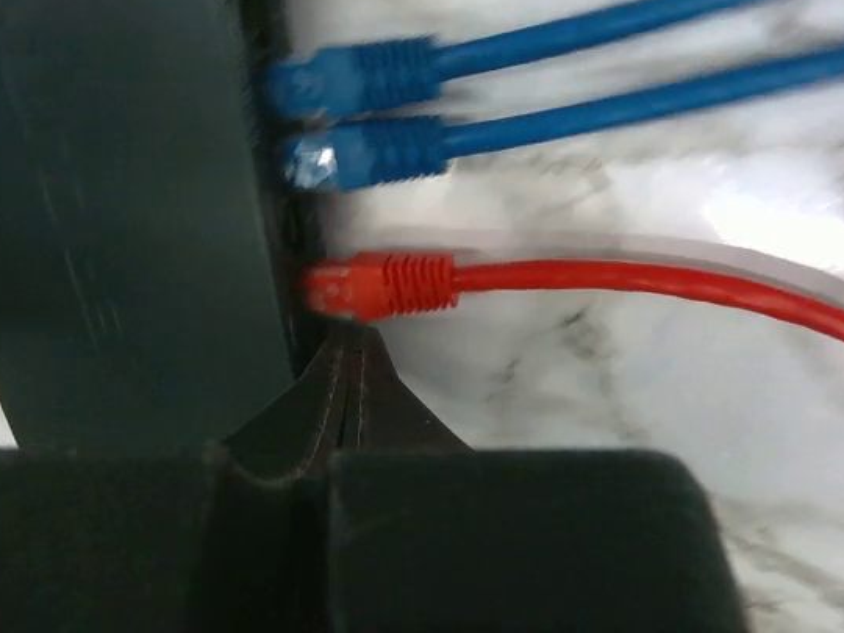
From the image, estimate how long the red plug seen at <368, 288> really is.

roughly 3.3 centimeters

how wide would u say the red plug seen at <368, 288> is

roughly 1.3 centimeters

